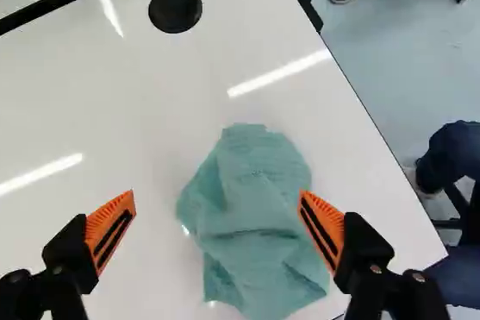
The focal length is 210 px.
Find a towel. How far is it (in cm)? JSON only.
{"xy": [253, 233], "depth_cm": 22.3}
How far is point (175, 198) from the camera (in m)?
0.290
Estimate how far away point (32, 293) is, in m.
0.101
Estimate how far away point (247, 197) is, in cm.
21.8
